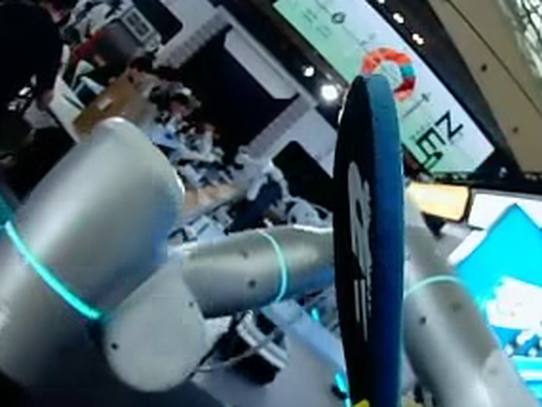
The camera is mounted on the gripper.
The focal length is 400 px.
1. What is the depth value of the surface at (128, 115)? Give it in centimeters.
around 197 centimeters
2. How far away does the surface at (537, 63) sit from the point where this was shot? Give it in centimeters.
around 531 centimeters
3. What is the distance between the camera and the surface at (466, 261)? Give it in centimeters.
around 124 centimeters
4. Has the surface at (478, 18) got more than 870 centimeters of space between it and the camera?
nope
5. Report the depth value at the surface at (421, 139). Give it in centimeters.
around 657 centimeters
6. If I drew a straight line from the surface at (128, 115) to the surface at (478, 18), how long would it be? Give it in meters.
around 5.97 meters
